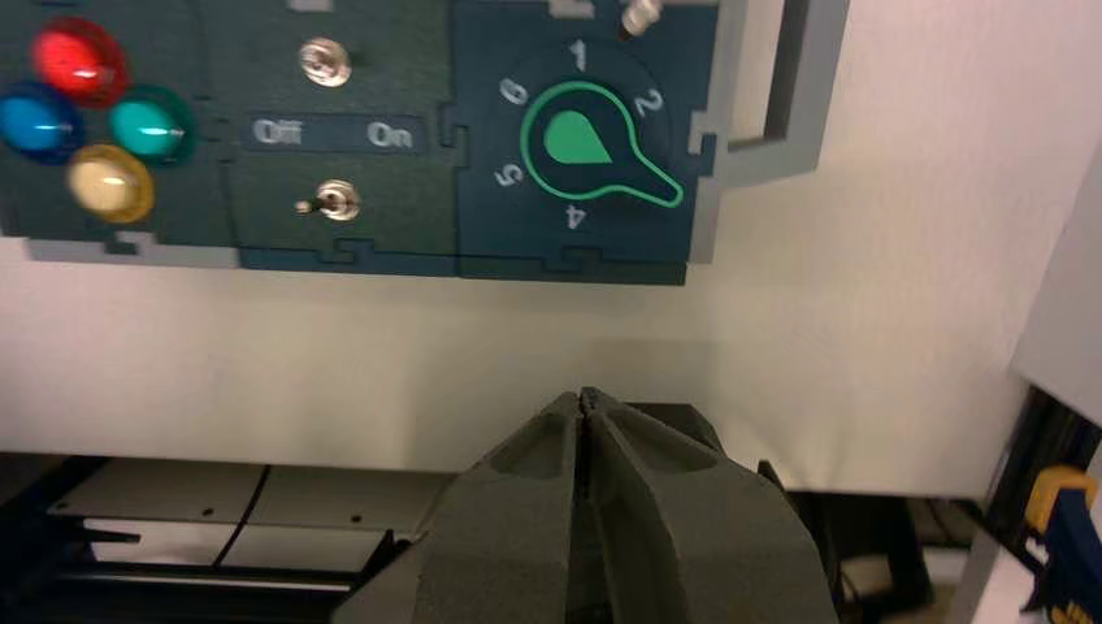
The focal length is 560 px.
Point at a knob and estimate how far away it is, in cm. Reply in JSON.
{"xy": [581, 142], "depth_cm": 20.0}
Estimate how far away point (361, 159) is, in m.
0.227
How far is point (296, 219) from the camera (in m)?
0.238
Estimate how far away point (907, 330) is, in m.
0.331
